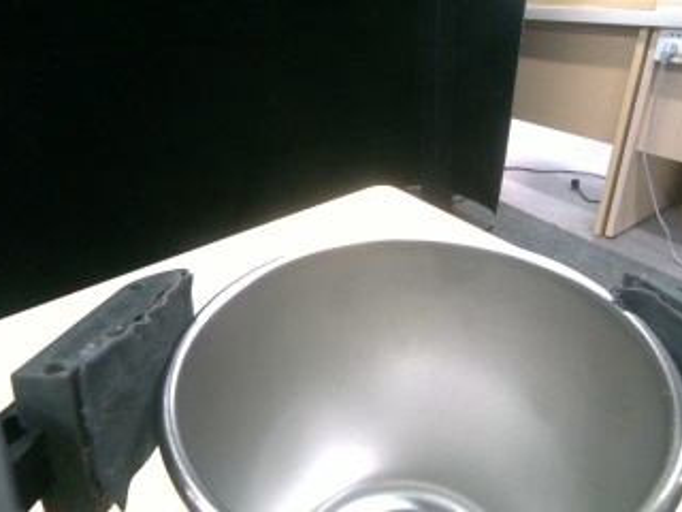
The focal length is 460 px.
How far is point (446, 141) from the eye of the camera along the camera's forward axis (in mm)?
1401

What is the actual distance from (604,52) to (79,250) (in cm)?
154.7

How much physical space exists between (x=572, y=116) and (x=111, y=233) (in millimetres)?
1485

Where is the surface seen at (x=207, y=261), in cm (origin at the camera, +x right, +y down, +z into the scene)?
(-14.0, 0.6, 49.3)

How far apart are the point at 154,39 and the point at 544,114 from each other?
138.0 cm

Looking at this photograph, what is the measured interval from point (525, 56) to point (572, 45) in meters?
0.185

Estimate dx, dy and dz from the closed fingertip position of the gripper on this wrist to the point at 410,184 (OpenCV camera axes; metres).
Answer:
(0.197, -0.221, 1.276)

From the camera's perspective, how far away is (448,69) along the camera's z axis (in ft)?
4.258

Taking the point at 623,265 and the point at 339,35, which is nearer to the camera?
the point at 339,35

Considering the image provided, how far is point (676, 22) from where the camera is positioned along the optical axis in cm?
120.6

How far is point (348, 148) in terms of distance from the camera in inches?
46.70

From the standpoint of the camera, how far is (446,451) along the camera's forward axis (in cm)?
12.2

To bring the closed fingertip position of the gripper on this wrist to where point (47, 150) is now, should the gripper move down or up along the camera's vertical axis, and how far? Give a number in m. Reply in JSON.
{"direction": "up", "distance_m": 0.182}

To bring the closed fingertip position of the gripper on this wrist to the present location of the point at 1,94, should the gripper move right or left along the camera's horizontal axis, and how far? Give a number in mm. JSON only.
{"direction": "left", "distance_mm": 528}

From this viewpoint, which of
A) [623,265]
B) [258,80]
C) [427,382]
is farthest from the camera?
[623,265]

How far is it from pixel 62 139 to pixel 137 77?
0.164m

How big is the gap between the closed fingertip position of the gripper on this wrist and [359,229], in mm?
411

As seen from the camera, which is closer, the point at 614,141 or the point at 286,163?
the point at 286,163

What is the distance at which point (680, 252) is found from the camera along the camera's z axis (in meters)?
1.531

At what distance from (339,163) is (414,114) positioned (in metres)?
0.281

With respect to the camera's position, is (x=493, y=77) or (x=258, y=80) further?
(x=493, y=77)

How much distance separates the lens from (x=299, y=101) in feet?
3.431

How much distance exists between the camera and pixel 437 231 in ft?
1.634

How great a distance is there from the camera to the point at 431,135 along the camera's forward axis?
1.361 m

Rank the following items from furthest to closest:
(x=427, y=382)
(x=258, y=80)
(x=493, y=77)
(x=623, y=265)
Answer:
(x=623, y=265) > (x=493, y=77) > (x=258, y=80) > (x=427, y=382)

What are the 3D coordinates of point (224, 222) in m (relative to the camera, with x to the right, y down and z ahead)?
(-0.259, -0.074, 1.048)

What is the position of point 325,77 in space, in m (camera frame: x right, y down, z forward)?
(-0.036, -0.410, 1.066)
